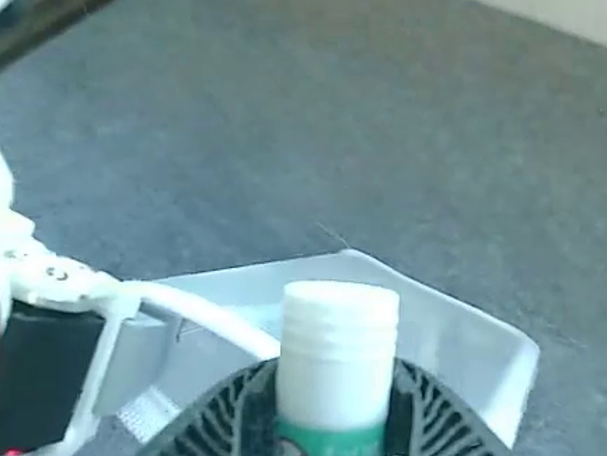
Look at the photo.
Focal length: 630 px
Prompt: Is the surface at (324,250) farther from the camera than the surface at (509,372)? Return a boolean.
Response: true

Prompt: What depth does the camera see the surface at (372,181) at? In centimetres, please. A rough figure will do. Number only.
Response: 45

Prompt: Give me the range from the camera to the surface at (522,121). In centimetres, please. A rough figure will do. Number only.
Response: 45

